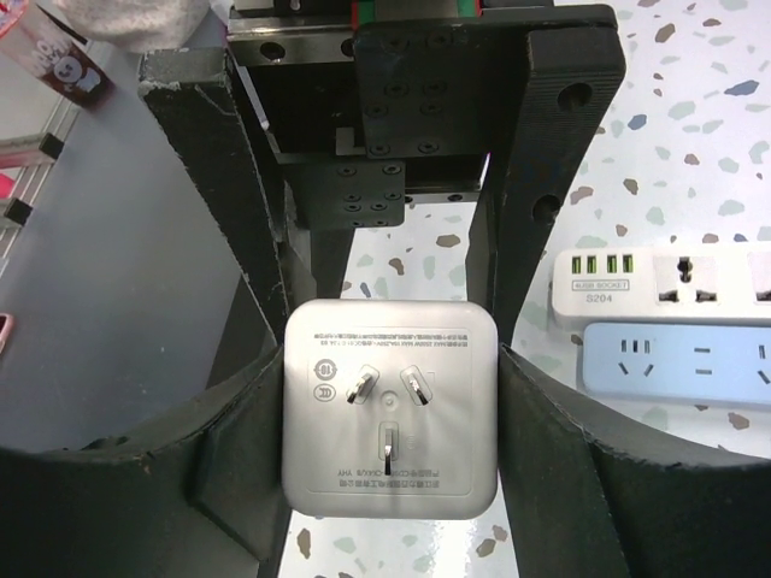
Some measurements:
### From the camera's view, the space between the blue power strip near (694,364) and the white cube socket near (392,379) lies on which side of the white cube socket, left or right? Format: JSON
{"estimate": "right"}

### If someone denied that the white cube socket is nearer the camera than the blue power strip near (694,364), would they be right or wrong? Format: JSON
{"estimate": "wrong"}

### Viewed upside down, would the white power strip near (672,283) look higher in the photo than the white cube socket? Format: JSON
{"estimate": "no"}

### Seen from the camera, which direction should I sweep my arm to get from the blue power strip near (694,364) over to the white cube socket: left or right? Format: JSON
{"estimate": "left"}

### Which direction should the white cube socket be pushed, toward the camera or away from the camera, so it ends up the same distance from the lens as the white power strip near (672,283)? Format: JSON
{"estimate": "away from the camera"}

